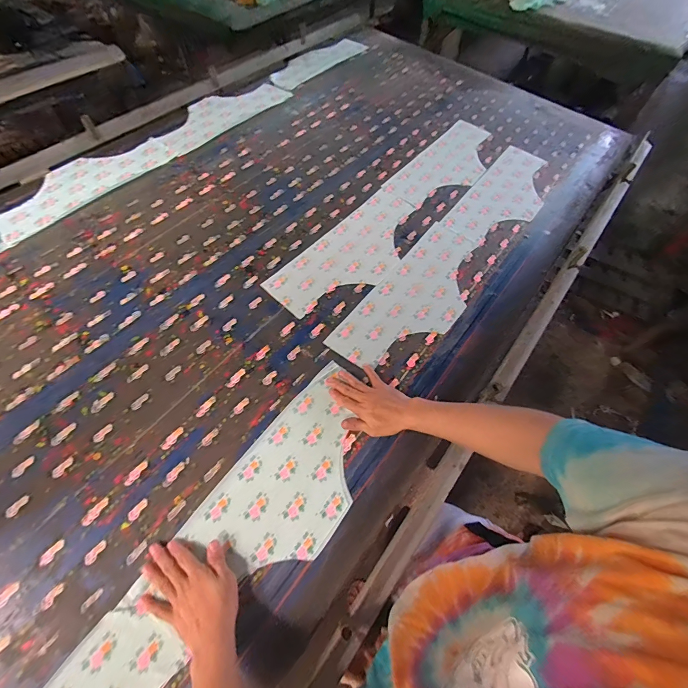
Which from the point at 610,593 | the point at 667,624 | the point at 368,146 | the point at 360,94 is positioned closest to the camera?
the point at 667,624

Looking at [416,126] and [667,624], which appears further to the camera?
[416,126]

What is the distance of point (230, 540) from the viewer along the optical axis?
0.545 meters

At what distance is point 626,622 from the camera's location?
0.701ft

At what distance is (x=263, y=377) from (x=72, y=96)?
59.08 inches

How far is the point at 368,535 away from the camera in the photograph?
0.579m

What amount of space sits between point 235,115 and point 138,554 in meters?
1.232

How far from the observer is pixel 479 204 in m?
0.963

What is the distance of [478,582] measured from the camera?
1.408ft

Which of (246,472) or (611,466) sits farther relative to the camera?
(246,472)

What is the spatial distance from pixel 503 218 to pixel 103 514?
1.110 metres

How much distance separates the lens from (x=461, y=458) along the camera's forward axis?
2.068ft

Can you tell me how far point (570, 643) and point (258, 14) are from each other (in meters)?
2.497

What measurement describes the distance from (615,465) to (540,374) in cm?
159.0

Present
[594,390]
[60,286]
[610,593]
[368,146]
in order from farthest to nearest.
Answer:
[594,390]
[368,146]
[60,286]
[610,593]

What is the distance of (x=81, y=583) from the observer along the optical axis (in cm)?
51.0

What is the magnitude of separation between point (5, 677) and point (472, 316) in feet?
3.195

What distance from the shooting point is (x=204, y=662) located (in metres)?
0.414

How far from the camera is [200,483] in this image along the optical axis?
0.580 metres

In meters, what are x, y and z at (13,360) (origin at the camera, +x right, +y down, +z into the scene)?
(-0.649, 0.032, 0.667)

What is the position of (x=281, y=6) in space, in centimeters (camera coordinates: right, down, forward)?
(-33.2, -179.4, 180.6)

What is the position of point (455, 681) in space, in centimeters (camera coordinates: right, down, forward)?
(10.2, 30.8, 31.0)

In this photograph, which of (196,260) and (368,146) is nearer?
(196,260)
